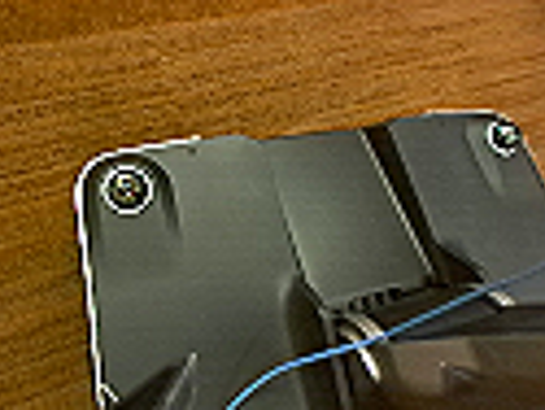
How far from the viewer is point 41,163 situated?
682mm

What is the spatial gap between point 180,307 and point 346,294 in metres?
0.193

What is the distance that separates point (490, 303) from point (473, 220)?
23.4cm

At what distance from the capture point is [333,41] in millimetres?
925

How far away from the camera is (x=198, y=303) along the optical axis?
0.413 metres

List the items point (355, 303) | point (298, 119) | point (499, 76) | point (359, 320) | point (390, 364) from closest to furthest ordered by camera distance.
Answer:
point (390, 364) → point (359, 320) → point (355, 303) → point (298, 119) → point (499, 76)

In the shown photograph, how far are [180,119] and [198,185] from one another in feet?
1.177

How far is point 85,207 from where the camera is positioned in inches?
16.41

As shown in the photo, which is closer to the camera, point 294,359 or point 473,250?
point 294,359

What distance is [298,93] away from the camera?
86.6cm

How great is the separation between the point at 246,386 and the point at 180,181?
0.759ft

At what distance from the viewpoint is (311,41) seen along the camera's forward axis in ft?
2.972

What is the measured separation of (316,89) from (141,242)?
1.957 feet

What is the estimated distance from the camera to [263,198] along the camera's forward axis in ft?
1.537

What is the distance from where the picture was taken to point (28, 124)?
687 mm

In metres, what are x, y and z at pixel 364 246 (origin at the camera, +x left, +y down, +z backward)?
(-0.116, 0.053, -0.513)

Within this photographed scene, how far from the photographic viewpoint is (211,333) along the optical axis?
0.405 meters

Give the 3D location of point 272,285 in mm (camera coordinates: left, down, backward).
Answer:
(0, 88, -433)

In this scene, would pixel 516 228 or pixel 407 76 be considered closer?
pixel 516 228

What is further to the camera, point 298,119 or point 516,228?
point 298,119

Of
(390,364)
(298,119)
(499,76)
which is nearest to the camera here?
(390,364)

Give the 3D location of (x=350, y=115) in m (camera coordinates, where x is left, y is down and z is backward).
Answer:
(-0.174, -0.200, -0.894)

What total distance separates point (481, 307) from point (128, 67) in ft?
2.345
